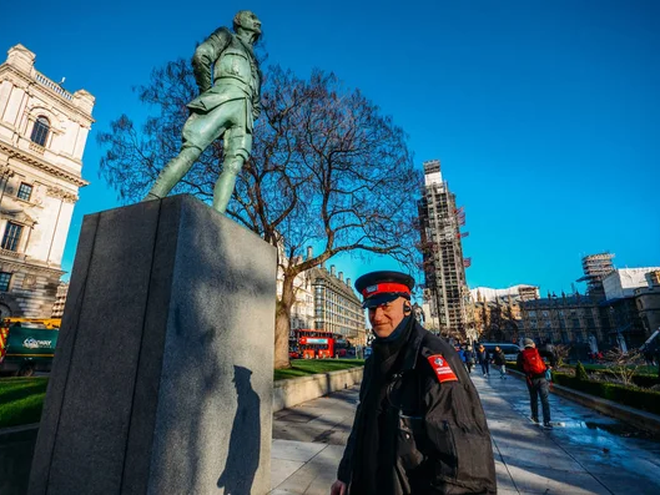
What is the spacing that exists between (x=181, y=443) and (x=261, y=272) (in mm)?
1829

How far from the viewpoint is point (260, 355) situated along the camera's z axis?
11.8ft

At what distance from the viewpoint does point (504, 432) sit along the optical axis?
7.22 meters

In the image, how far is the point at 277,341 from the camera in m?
13.5

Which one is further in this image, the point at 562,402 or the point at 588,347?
the point at 588,347

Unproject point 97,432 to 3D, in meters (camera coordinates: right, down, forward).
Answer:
(-1.68, 1.33, 2.40)

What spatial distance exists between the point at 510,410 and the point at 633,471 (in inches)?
220

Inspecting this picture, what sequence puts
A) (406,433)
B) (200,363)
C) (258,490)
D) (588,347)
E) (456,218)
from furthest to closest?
1. (588,347)
2. (456,218)
3. (258,490)
4. (200,363)
5. (406,433)

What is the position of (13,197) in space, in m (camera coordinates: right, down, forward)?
(-28.81, -4.53, 29.90)

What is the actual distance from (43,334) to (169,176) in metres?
19.6

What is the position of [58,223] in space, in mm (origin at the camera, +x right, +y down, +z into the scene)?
(-27283, -2372, 33168)

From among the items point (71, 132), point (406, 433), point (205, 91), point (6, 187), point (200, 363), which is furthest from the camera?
point (71, 132)

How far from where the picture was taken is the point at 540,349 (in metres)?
10.0

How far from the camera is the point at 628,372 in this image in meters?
12.7

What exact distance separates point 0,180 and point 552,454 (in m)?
41.5

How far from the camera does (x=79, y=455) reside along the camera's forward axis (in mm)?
2406

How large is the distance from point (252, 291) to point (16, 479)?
2602mm

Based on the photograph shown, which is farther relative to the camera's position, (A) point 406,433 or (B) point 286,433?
(B) point 286,433

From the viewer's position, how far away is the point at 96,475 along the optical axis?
231 cm

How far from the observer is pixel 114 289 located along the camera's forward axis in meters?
2.78

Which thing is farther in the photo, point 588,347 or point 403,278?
point 588,347

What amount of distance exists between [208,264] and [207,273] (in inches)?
3.2

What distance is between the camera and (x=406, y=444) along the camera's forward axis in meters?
1.59
